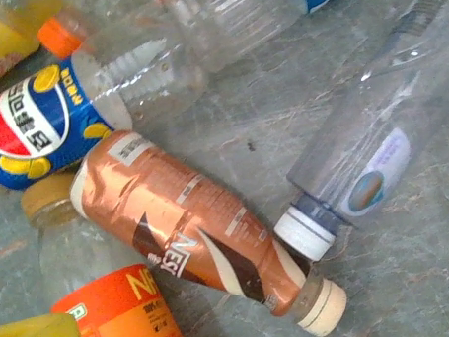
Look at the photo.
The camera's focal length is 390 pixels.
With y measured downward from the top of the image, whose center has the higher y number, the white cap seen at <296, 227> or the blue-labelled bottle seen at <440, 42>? The white cap
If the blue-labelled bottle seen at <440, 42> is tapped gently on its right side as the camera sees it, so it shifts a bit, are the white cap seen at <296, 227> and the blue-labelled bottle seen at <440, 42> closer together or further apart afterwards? Closer together
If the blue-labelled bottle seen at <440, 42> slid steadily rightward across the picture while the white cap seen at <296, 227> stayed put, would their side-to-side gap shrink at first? No
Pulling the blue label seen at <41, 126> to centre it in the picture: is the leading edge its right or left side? Right
